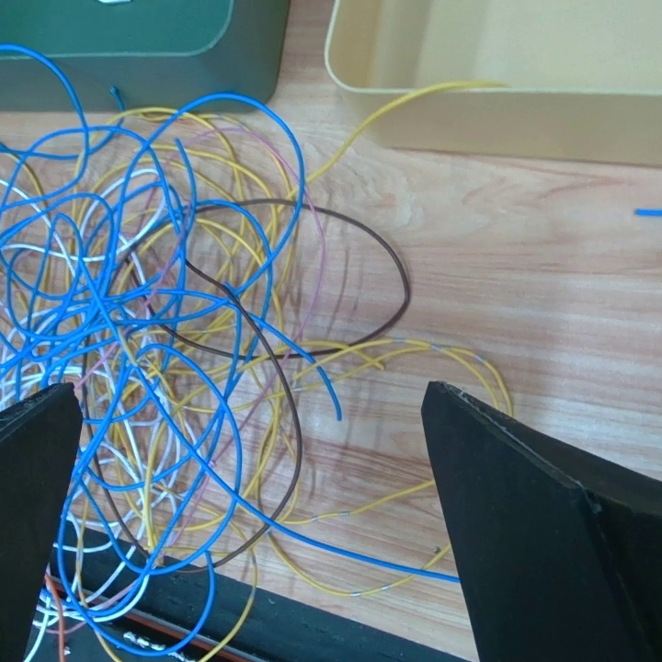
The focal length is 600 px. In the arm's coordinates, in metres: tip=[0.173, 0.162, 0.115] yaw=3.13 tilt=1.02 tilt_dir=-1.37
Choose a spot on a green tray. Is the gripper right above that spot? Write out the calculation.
Green tray: pixel (100, 38)
Spot straight below the gripper: (334, 393)
Error right in the image ≈ -0.115 m
Error up in the image ≈ 0.179 m
Image right, in the arm's axes = (cos(yaw), sin(yaw)) = (cos(3.13), sin(3.13)) = (-1.000, 0.012)
Image up, in the arm's axes = (-sin(yaw), cos(yaw)) = (-0.012, -1.000)
Move = error right · image right + error up · image up = -0.115 · (-1.000, 0.012) + 0.179 · (-0.012, -1.000) = (0.113, -0.180) m
Target = tip + move = (0.173, 0.162) + (0.113, -0.180) = (0.286, -0.018) m
Length of the move = √(0.113² + (-0.180)²) = 0.213 m
Lined up (within 0.02 m)? 0.213 ≥ 0.02, so no
